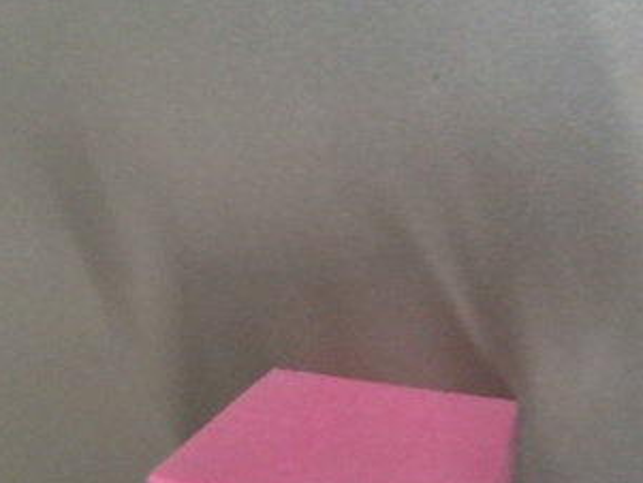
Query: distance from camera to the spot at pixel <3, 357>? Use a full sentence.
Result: The distance from the camera to the spot at pixel <3, 357> is 22.9 centimetres.
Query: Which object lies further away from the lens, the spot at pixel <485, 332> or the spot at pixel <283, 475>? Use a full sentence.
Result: When the spot at pixel <485, 332> and the spot at pixel <283, 475> are compared by camera distance, the farther is the spot at pixel <485, 332>.
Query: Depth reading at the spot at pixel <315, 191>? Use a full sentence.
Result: The distance between the lens and the spot at pixel <315, 191> is 19.3 centimetres.
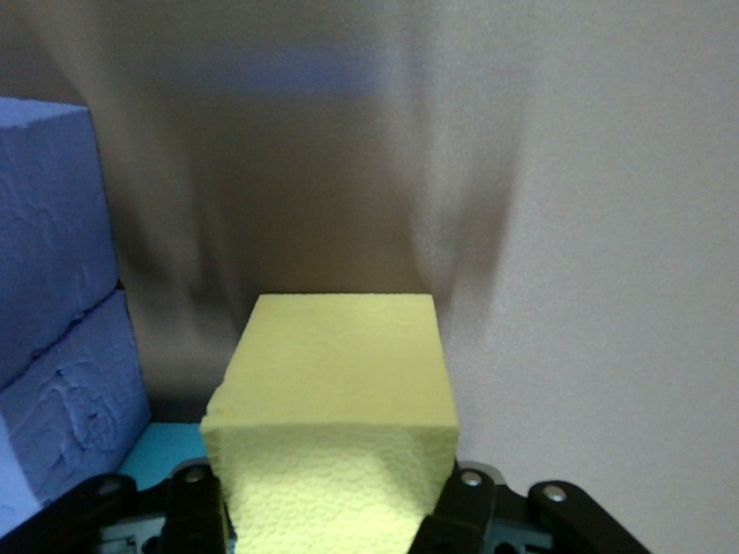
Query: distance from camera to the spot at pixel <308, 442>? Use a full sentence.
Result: The distance from the camera to the spot at pixel <308, 442> is 10.2 centimetres.
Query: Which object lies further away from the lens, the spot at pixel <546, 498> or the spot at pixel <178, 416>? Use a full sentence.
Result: When the spot at pixel <546, 498> and the spot at pixel <178, 416> are compared by camera distance, the farther is the spot at pixel <178, 416>.
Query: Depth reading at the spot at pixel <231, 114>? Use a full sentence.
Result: The distance between the lens and the spot at pixel <231, 114> is 13.0 centimetres.
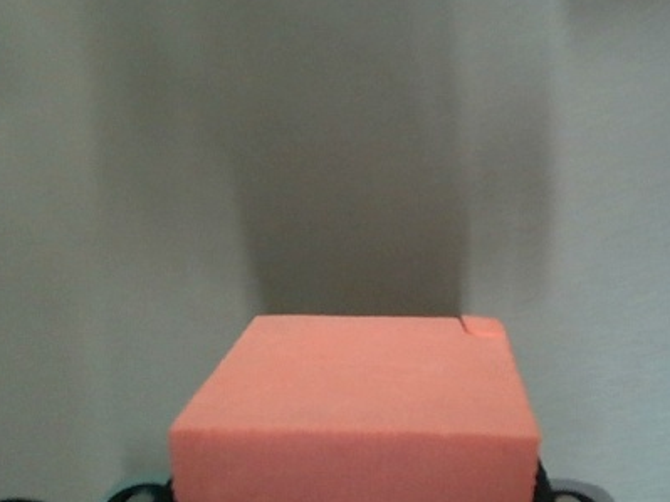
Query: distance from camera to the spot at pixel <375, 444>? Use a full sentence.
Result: The distance from the camera to the spot at pixel <375, 444> is 10.7 centimetres.
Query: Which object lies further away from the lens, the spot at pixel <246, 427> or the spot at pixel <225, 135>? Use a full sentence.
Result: When the spot at pixel <246, 427> and the spot at pixel <225, 135> are compared by camera distance, the farther is the spot at pixel <225, 135>.
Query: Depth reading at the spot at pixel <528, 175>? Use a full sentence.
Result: The distance between the lens and the spot at pixel <528, 175> is 19.3 centimetres.
